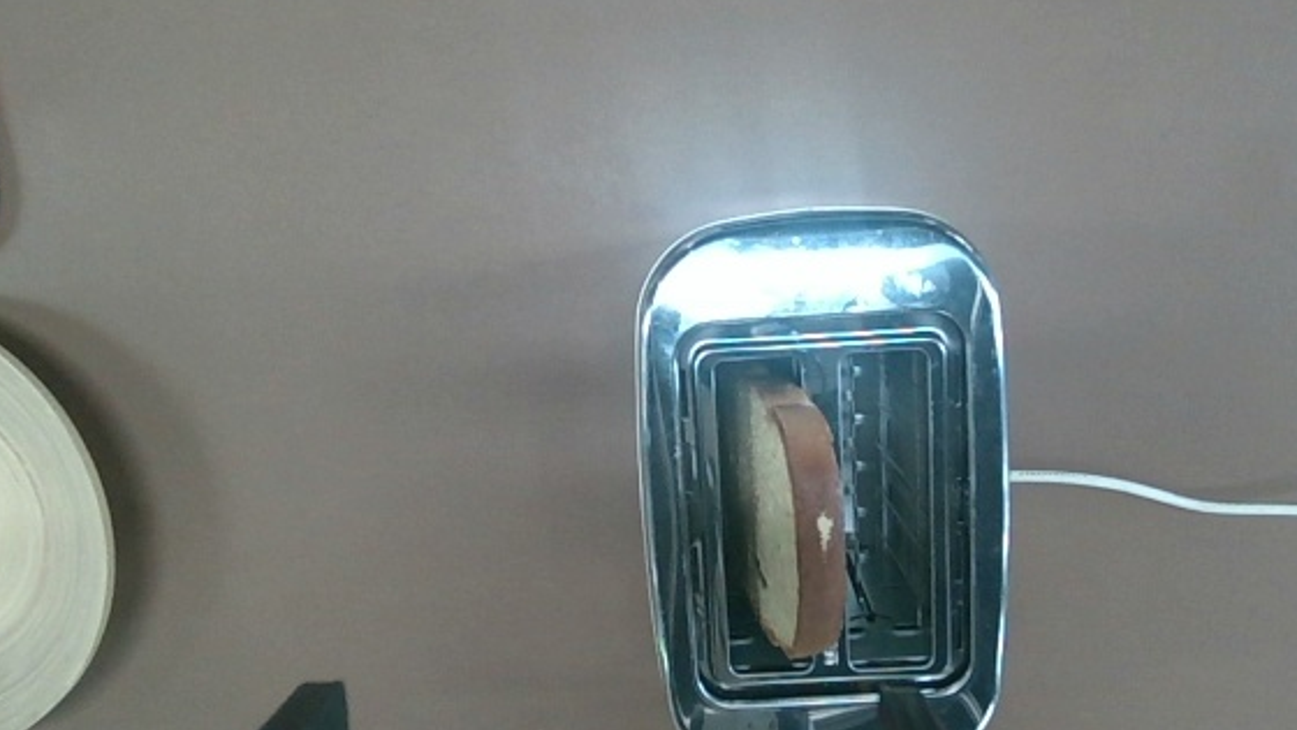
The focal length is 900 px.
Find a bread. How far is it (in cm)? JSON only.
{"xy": [786, 471], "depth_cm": 33.2}
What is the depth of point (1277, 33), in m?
0.513
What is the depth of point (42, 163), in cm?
55.0
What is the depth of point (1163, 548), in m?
0.559
